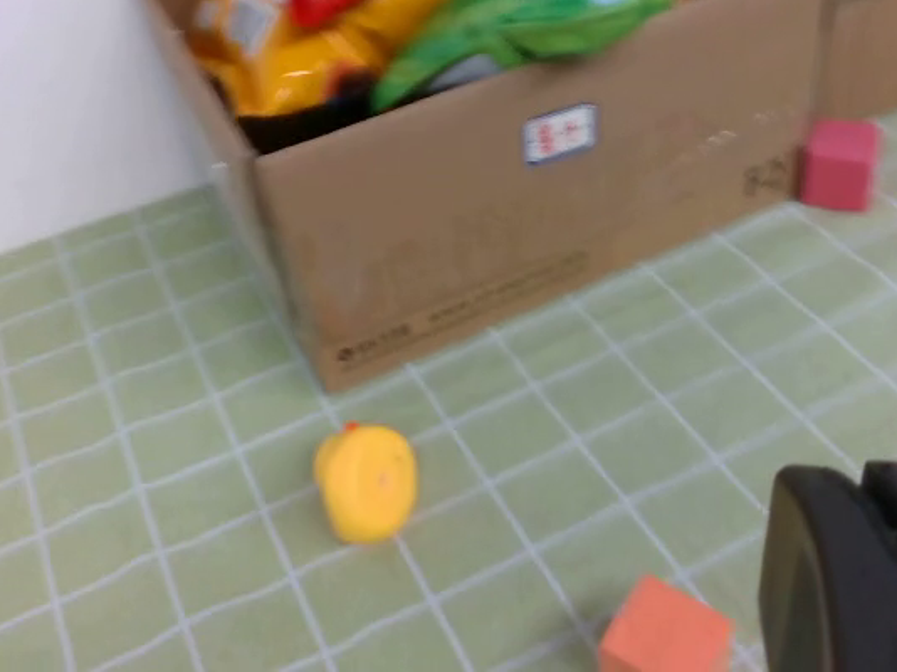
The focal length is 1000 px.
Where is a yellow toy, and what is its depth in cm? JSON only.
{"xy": [367, 483], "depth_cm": 43.5}
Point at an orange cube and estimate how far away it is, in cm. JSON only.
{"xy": [664, 630], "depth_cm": 37.3}
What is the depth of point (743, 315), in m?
0.52
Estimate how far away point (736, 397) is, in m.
0.48
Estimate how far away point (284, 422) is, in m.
0.50
